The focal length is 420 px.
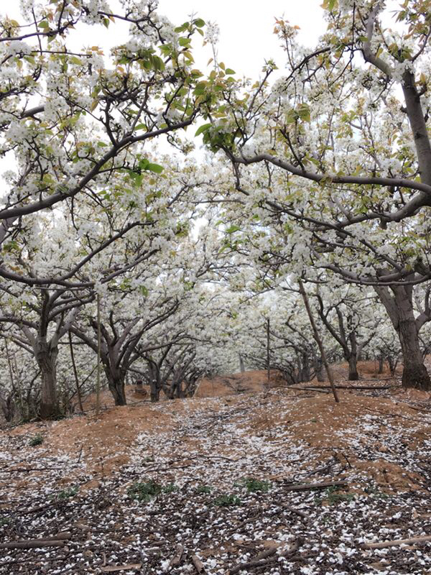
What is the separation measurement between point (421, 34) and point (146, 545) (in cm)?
569

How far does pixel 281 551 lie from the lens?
12.3 ft

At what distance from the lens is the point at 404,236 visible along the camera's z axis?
604cm

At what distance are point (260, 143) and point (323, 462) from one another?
4.70 metres

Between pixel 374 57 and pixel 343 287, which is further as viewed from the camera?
pixel 343 287

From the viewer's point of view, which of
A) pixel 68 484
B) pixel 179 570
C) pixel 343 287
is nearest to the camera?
pixel 179 570

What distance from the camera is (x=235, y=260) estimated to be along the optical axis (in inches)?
526

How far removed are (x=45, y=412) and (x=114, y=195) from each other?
9075 mm

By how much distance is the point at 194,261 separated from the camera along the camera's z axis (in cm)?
1216

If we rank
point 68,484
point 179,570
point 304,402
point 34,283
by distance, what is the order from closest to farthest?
1. point 179,570
2. point 34,283
3. point 68,484
4. point 304,402

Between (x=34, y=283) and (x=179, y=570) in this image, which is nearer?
(x=179, y=570)

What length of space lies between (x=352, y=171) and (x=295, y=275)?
2470 mm

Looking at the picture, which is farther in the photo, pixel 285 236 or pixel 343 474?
pixel 285 236

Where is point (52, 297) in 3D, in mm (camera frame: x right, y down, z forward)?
(-4104, 244, 10492)

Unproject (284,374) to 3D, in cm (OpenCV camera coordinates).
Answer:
(497, 632, 3025)

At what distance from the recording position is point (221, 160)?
273 inches

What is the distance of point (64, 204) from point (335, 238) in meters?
8.26

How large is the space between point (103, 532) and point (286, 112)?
193 inches

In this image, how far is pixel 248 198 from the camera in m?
5.28

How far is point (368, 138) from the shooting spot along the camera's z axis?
26.7 ft

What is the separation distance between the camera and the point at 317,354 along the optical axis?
2402 centimetres

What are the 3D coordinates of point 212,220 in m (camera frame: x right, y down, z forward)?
(-0.11, -2.20, 13.68)

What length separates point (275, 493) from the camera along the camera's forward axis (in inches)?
200
